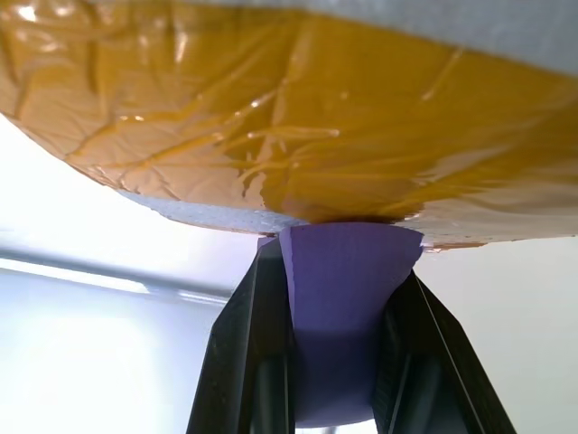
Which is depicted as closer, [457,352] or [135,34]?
[135,34]

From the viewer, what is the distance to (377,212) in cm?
6.1

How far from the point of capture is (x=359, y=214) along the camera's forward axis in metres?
0.06

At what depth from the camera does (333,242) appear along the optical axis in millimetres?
63

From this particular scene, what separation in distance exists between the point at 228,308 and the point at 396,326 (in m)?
0.03

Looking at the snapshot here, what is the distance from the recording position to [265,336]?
61 millimetres

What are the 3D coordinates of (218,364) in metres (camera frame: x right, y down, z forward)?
(-0.012, 0.025, 0.060)

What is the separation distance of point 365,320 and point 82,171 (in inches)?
2.52

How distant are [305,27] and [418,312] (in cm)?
5.5

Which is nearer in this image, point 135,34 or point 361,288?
point 135,34

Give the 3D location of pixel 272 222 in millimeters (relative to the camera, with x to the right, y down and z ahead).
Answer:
(-4, 1, 75)

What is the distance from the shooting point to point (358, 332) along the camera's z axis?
0.07 m

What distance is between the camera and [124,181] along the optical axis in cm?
7.1

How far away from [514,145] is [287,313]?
44 millimetres

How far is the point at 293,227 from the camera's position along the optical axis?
0.213 feet

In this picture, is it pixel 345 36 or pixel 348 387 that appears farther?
pixel 348 387

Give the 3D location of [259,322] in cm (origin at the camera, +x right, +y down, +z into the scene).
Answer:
(-0.5, 1.8, 6.3)

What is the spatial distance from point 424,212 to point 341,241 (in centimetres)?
1.5

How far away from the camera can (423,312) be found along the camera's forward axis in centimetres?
6.8

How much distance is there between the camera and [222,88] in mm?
42
